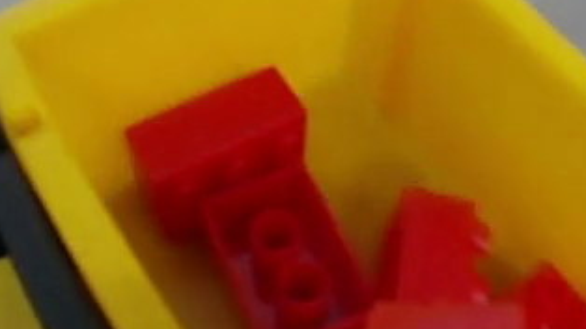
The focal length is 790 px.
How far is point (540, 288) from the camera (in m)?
0.20
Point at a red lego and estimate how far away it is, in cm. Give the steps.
Position in the image: (236, 131)
Endpoints: (142, 189), (305, 113)
Span in pixels = √((305 − 142)² + (189 − 113)²) = 180 px
Physical span ≈ 4.8 cm
Depth = focal length × physical span ÷ span in pixels = 790 × 4.8 ÷ 180 = 21.1 cm
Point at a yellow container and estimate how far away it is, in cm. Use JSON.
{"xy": [433, 81], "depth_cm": 22.0}
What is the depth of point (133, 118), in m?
0.20
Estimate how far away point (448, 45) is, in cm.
20.6
